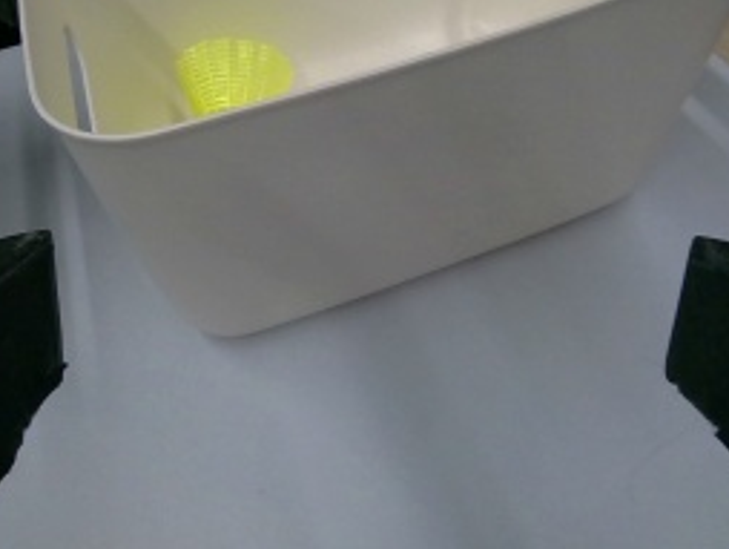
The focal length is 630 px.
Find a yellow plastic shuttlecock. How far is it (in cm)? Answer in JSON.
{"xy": [236, 70], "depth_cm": 36.0}
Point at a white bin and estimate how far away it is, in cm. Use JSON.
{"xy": [497, 64], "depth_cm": 18.9}
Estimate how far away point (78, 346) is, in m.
0.296
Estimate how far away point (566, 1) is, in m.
0.327
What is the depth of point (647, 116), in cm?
24.6
